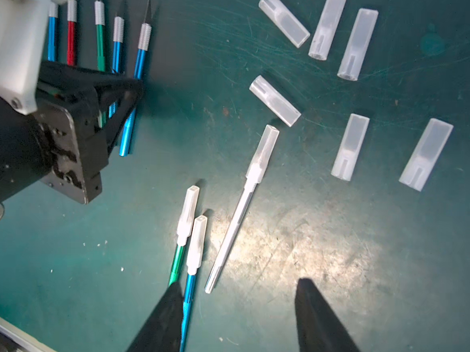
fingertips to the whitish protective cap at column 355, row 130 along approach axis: 10.1cm.
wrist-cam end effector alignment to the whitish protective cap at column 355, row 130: 7.8cm to the right, then 1.8cm up.
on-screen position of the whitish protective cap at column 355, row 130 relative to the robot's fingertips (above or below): Above.
